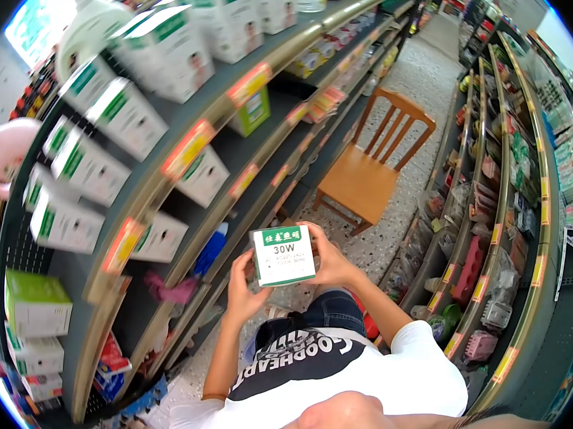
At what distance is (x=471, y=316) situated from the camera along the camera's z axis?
47.4 centimetres

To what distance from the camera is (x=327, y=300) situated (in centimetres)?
67.3

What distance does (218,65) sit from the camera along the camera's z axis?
1.071 ft

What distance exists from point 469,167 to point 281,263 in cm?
158.1

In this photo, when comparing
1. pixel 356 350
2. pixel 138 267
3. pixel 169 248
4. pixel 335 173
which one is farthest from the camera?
pixel 335 173

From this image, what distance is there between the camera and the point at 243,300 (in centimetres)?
39.0

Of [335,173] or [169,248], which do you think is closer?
[169,248]

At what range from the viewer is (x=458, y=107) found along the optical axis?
5.400 ft

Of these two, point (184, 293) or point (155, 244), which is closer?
point (155, 244)

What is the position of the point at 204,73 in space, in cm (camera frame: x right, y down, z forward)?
(-14.0, -24.2, 29.9)

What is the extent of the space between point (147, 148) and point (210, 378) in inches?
18.17

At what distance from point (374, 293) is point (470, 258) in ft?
2.424

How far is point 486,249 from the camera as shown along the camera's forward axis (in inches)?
26.75

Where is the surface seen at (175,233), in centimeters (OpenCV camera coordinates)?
(-25.6, 4.3, 46.1)

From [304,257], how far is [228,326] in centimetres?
20.8

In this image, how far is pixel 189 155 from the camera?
296 millimetres

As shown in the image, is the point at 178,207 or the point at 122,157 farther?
the point at 178,207

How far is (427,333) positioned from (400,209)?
4.633 ft

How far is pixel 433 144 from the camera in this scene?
168.2 cm

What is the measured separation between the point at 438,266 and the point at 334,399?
126.8 cm

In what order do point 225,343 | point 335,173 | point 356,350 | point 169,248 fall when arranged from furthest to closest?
point 335,173
point 169,248
point 225,343
point 356,350

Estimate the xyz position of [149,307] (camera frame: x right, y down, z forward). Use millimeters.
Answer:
(-404, 275, 516)

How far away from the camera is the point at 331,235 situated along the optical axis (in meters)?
1.510
